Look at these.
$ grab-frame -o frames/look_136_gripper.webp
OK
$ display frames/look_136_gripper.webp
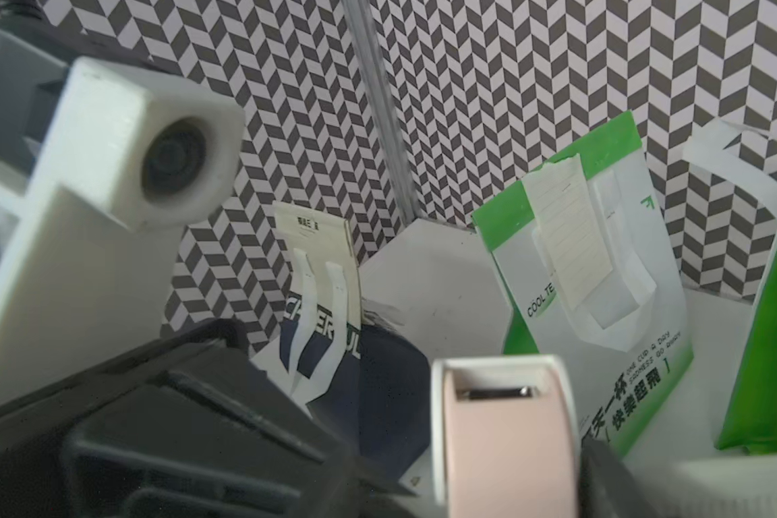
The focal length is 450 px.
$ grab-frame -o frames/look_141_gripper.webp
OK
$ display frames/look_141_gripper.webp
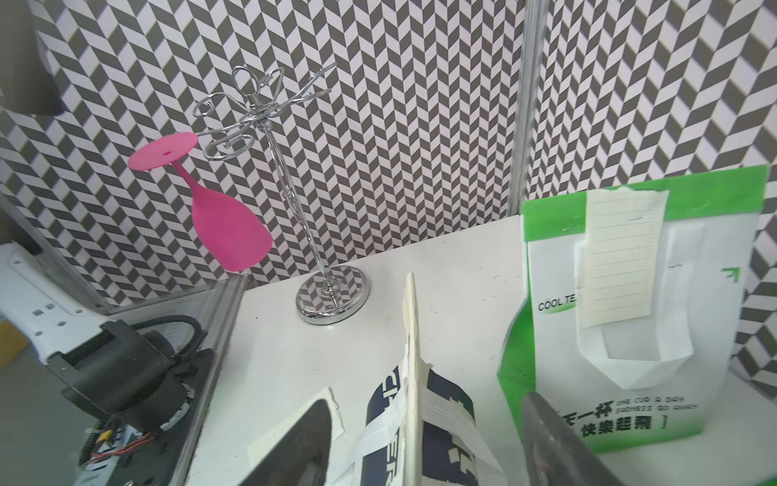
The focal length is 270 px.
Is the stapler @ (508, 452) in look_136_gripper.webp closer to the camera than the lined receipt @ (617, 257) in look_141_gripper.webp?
yes

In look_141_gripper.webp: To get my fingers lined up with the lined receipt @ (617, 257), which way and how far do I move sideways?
right: 169 millimeters

